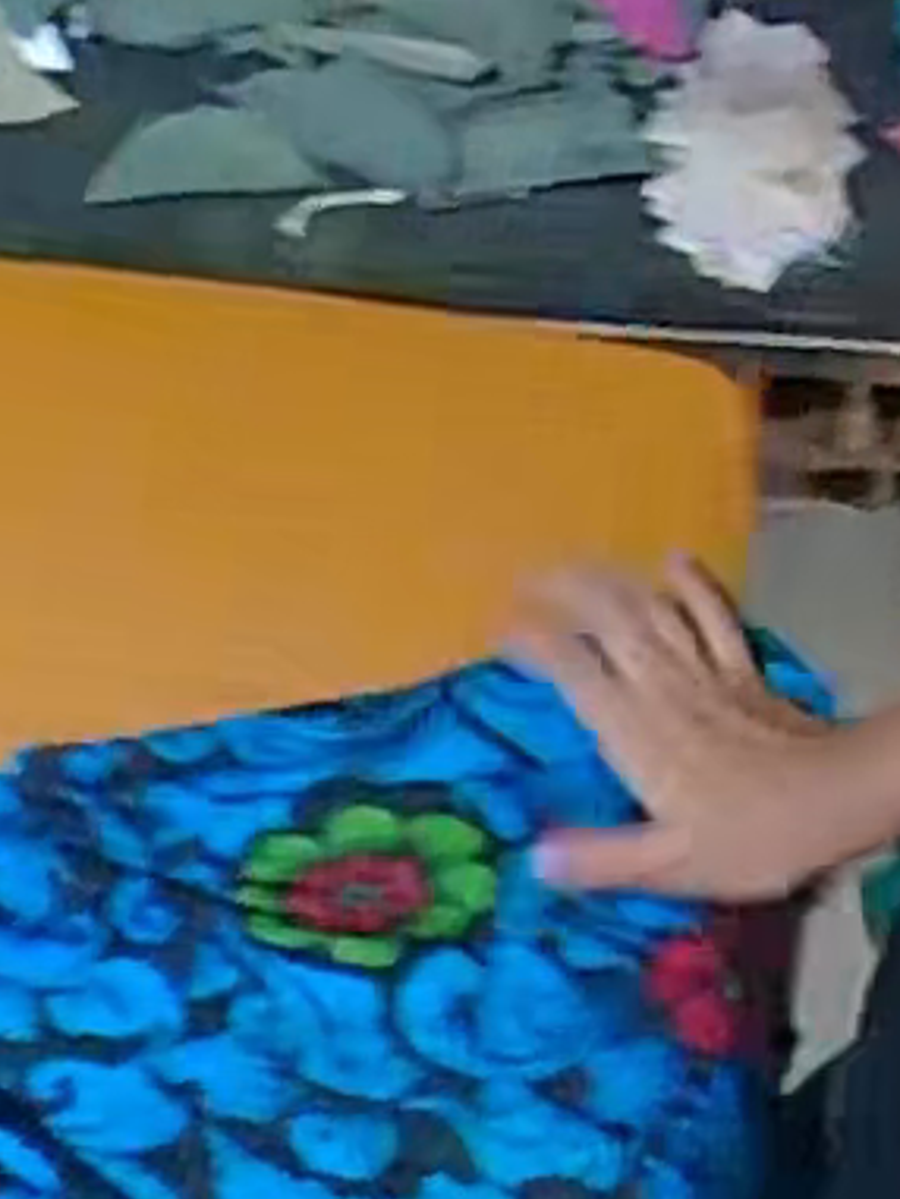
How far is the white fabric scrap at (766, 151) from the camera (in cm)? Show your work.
Edge pixels: (747, 12), (747, 292)
Real size ≈ 13.8 cm
Size in the image = 292 - 12 = 280 px
Focal length ≈ 1850 px
Distance from the camera = focal length · real size / size in the image = 1850 · 13.8 / 280 = 91.2 cm
